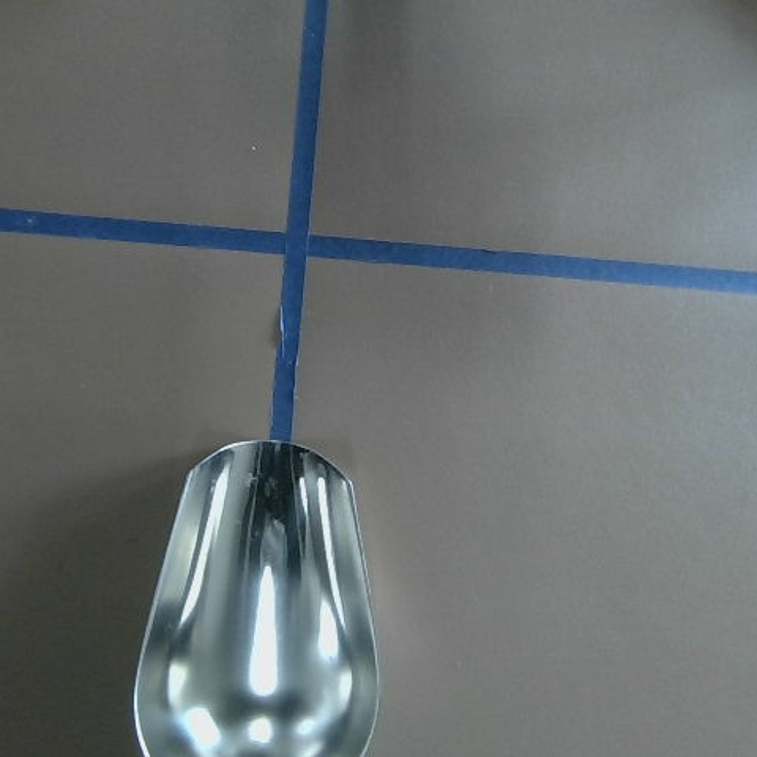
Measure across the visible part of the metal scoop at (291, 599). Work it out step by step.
True size ≈ 9.0 cm
Opposite edges: (155, 599), (368, 599)
Size in the image = 368 − 155 = 213 px
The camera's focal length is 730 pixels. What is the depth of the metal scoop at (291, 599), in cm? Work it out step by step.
Depth = focal length × true size ÷ size in the image = 730 × 9.0 ÷ 213 = 30.8 cm
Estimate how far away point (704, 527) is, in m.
0.340
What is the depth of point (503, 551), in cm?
33.5
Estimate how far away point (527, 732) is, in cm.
33.6
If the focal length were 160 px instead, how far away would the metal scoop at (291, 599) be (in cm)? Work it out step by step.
Depth = focal length × true size ÷ size in the image = 160 × 9.0 ÷ 213 = 6.8 cm
